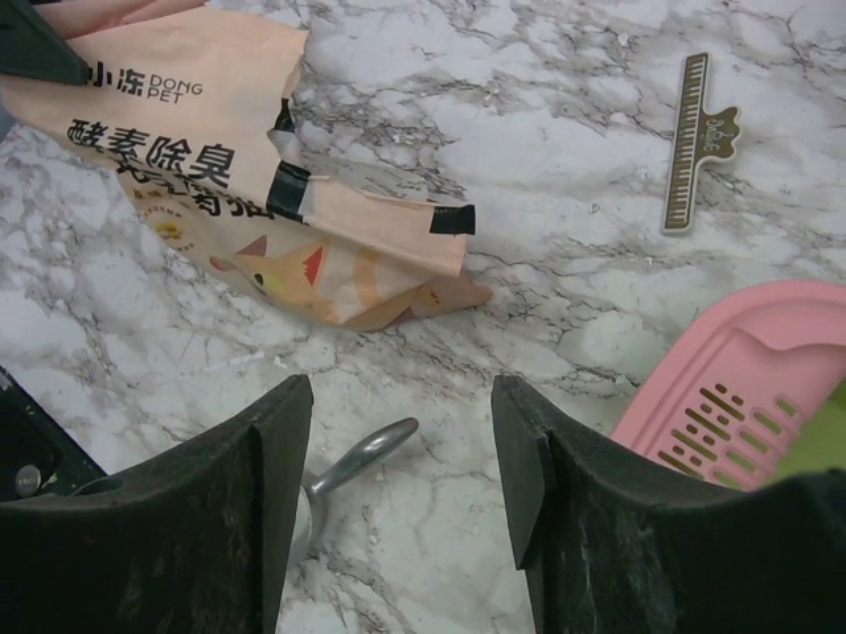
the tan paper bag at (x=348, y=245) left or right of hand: left
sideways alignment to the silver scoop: 0.020 meters to the left
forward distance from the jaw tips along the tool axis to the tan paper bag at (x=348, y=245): 0.143 meters
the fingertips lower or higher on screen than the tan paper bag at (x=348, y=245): lower
